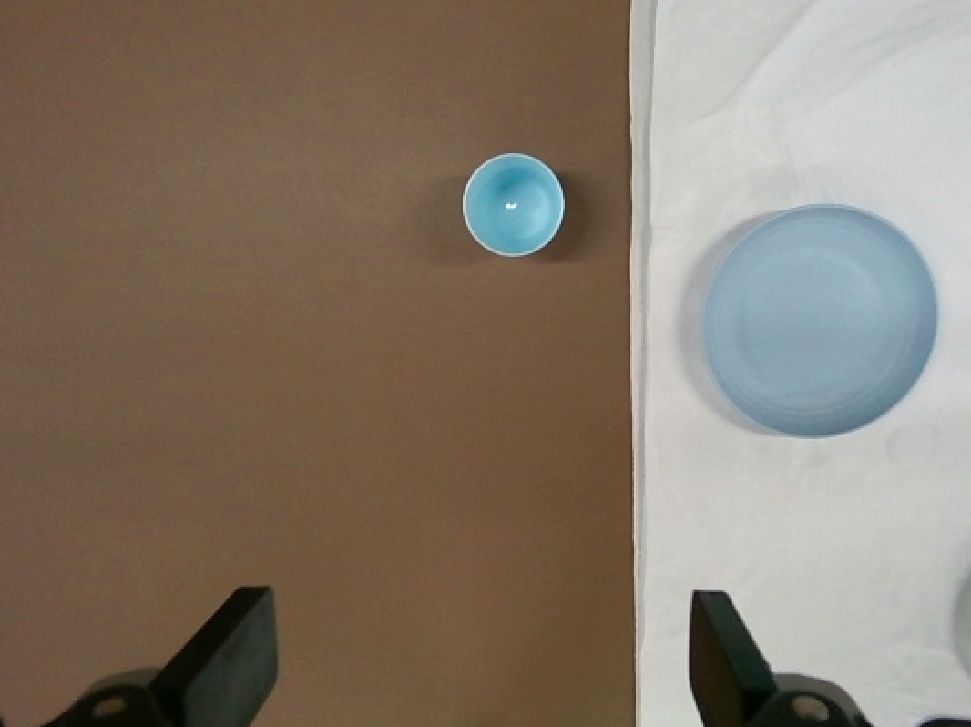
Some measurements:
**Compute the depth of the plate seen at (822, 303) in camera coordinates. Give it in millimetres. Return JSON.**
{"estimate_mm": 609}

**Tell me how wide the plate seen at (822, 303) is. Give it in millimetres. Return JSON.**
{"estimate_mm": 197}

